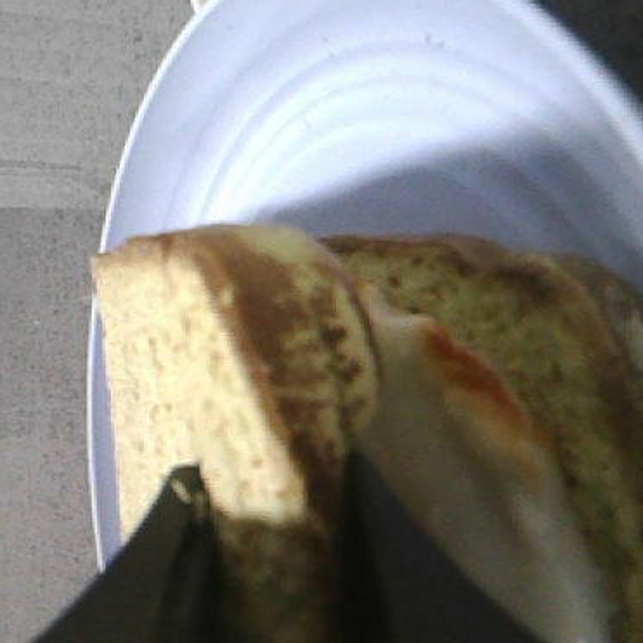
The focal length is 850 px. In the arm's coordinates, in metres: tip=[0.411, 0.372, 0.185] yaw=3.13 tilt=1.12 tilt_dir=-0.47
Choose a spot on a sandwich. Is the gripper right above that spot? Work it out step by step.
Sandwich: pixel (271, 350)
Where the gripper would land: (574, 485)
Offset right in the picture ≈ 0.022 m (as if seen from straight overhead; perspective puts the point's pixel left of the landing spot)
Offset up in the picture ≈ 0.024 m
Picture right, in the arm's axes = (cos(yaw), sin(yaw)) = (cos(3.13), sin(3.13)) = (-1.000, 0.012)
Picture up, in the arm's axes = (-sin(yaw), cos(yaw)) = (-0.012, -1.000)
Move = offset right × picture right + offset up × picture up = 0.022 × (-1.000, 0.012) + 0.024 × (-0.012, -1.000) = (-0.022, -0.024) m
Target = tip + move = (0.411, 0.372) + (-0.022, -0.024) = (0.389, 0.348) m
Length of the move = √((-0.022)² + (-0.024)²) = 0.033 m
Lined up (within 0.02 m)? 0.033 ≥ 0.02, so no
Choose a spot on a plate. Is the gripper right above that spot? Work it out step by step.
Plate: pixel (363, 85)
Where the gripper would land: (574, 485)
Offset right in the picture ≈ -0.040 m
Offset up in the picture ≈ 0.078 m
Picture right, in the arm's axes = (cos(yaw), sin(yaw)) = (cos(3.13), sin(3.13)) = (-1.000, 0.012)
Picture up, in the arm's axes = (-sin(yaw), cos(yaw)) = (-0.012, -1.000)
Move = offset right × picture right + offset up × picture up = -0.040 × (-1.000, 0.012) + 0.078 × (-0.012, -1.000) = (0.039, -0.078) m
Target = tip + move = (0.411, 0.372) + (0.039, -0.078) = (0.450, 0.294) m
Length of the move = √(0.039² + (-0.078)²) = 0.087 m
Lined up (within 0.02 m)? 0.087 ≥ 0.02, so no
